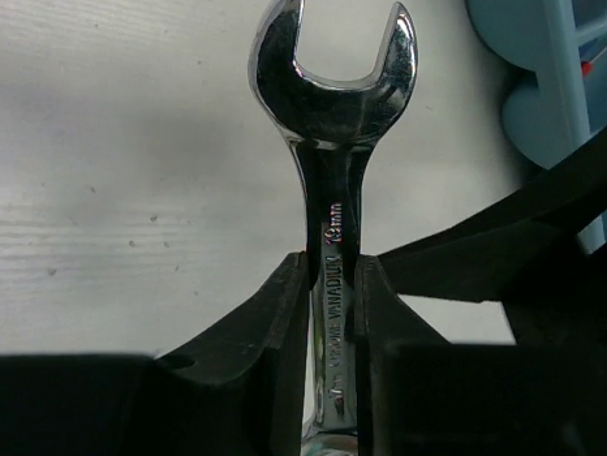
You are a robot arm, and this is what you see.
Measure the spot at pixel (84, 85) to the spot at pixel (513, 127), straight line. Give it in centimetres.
35.9 cm
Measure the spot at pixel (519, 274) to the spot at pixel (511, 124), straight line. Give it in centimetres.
28.3 cm
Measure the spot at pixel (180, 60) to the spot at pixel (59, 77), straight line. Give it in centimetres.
5.4 cm
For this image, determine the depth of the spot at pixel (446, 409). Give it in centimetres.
3.1 cm
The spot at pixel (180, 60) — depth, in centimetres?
24.2 cm
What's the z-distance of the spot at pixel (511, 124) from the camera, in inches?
17.4 in
